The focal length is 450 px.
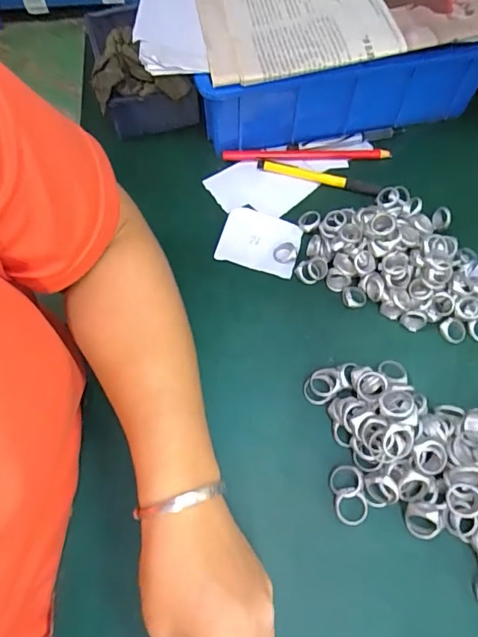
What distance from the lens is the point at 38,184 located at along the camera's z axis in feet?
0.739

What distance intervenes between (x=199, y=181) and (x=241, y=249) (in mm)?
99

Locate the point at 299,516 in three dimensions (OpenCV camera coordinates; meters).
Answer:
(0.043, 0.141, 0.320)

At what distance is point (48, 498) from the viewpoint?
271 millimetres

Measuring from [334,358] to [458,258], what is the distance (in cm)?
14.0

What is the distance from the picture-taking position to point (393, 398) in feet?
1.105

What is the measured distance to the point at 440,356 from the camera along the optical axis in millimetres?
377

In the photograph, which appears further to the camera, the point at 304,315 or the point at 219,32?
the point at 219,32

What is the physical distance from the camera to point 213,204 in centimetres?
45.0

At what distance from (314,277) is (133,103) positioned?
24.9 cm

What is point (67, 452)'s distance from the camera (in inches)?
11.82

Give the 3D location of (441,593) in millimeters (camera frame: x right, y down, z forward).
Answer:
(135, 184, 303)

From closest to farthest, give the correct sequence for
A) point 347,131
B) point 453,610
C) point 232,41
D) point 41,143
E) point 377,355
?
point 41,143 → point 453,610 → point 377,355 → point 232,41 → point 347,131

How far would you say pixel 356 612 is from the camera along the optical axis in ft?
0.981

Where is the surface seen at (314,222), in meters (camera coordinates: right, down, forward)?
(0.070, -0.089, 0.422)

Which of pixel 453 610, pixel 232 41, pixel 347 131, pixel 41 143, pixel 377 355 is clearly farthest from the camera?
pixel 347 131

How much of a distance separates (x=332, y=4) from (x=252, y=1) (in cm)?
7.9

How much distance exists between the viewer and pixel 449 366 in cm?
37.3

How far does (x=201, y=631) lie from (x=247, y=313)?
235 mm

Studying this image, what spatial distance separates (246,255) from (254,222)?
0.036m

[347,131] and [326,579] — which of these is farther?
[347,131]

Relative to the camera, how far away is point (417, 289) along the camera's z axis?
0.383m

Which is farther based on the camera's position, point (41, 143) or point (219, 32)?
point (219, 32)
